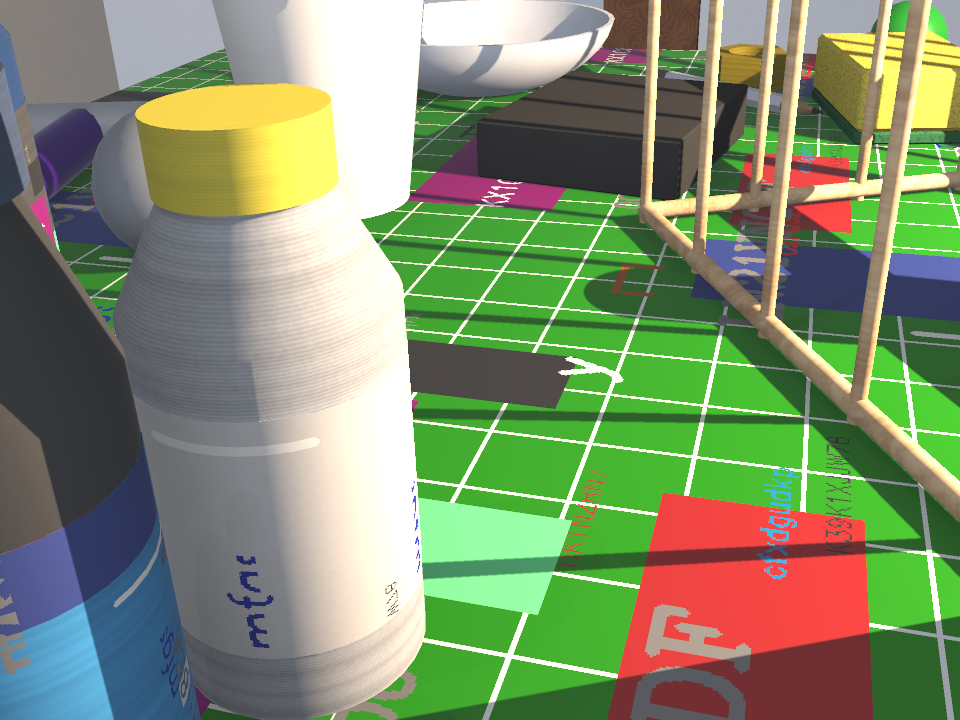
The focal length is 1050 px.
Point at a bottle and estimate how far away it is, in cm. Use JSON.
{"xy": [273, 405], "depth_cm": 16.2}
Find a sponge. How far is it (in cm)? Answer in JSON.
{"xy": [851, 82], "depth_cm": 50.7}
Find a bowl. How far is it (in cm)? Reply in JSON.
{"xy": [505, 60], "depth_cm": 56.3}
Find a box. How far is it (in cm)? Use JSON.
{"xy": [606, 134], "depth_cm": 44.0}
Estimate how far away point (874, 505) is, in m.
0.24
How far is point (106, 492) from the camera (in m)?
0.13
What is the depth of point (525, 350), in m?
0.32
